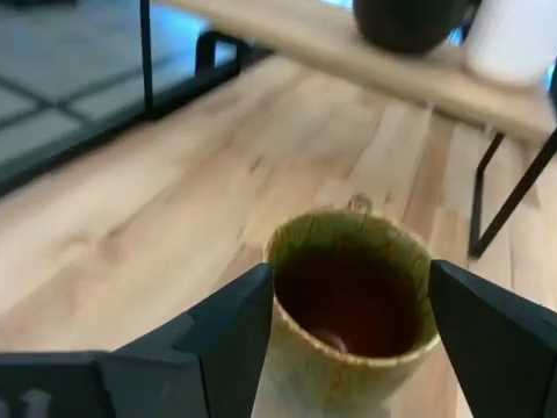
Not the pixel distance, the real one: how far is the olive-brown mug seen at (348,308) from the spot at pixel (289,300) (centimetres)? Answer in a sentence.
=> From the olive-brown mug seen at (348,308) to the spot at pixel (289,300) it is 4.1 centimeters.
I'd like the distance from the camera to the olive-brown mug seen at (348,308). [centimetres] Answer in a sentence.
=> The range from the camera to the olive-brown mug seen at (348,308) is 25.0 centimeters.
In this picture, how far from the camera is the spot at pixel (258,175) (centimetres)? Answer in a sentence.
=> From where the picture was taken, the spot at pixel (258,175) is about 42.7 centimeters away.
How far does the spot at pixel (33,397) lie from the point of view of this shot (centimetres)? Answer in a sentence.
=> The camera sees the spot at pixel (33,397) at a depth of 3.9 centimeters.
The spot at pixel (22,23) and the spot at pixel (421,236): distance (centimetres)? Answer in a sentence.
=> The distance separating the spot at pixel (22,23) and the spot at pixel (421,236) is roughly 308.9 centimeters.
